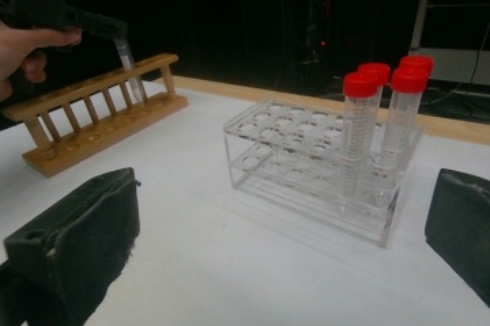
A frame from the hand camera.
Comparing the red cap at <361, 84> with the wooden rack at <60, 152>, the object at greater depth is the wooden rack.
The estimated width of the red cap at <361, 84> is 21 mm.
